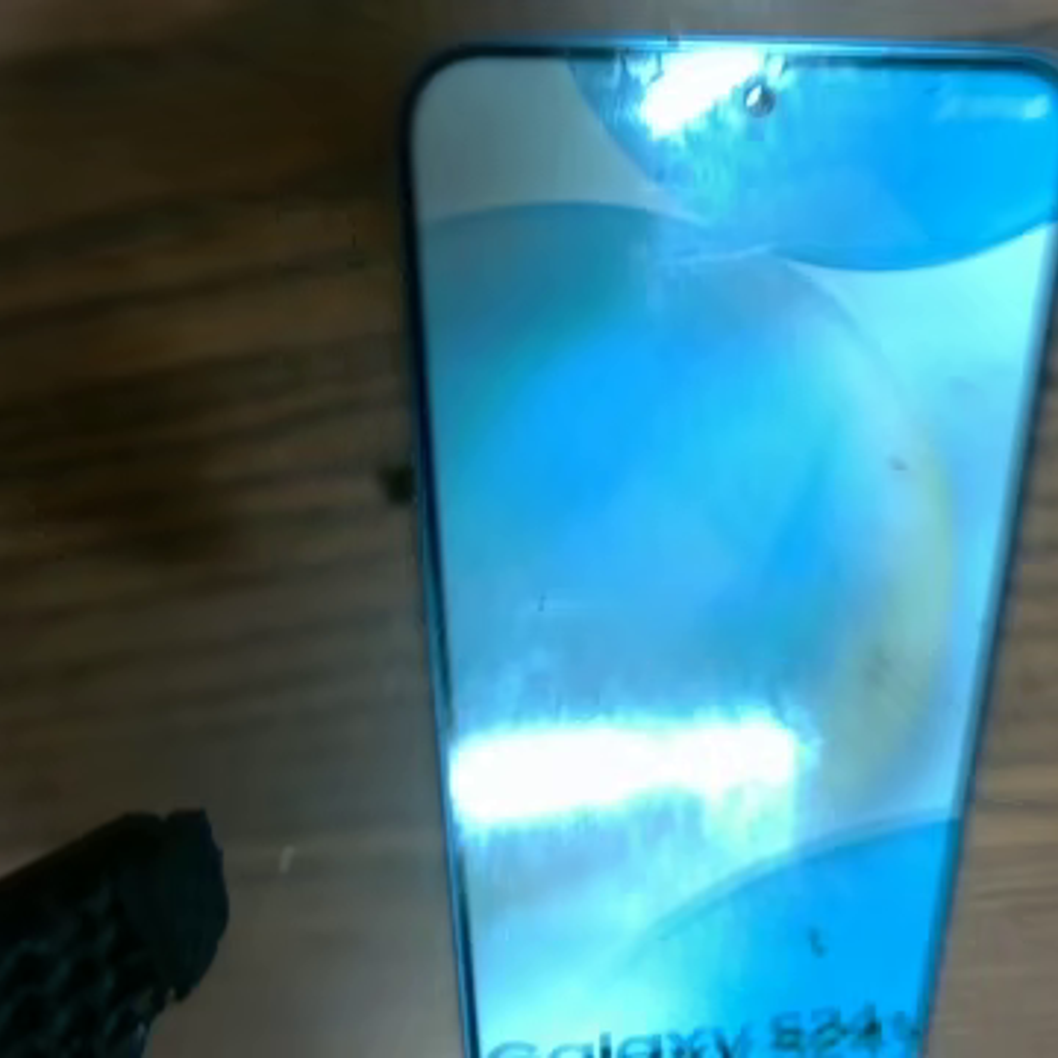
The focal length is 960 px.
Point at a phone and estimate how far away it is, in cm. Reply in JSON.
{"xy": [736, 224], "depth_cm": 11.0}
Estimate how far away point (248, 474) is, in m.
0.114
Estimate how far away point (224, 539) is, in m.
0.116
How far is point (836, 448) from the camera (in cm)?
12.2
